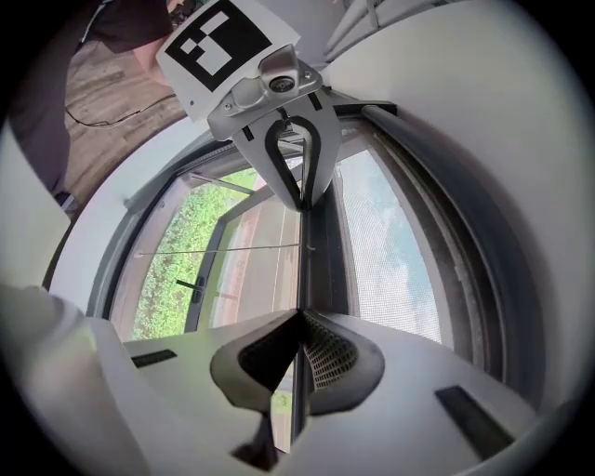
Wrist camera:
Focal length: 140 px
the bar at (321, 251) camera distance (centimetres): 12.7
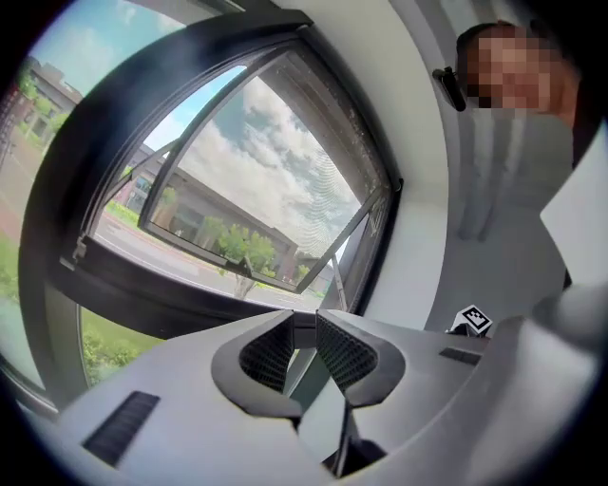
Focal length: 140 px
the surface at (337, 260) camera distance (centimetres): 73.4
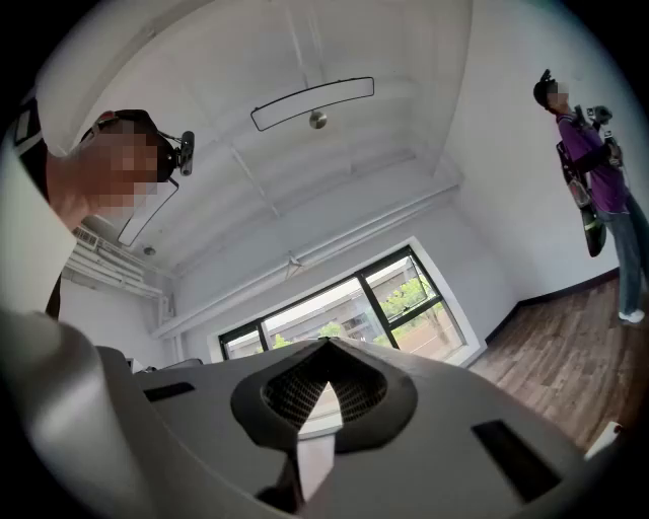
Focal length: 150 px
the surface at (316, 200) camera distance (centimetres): 221.0
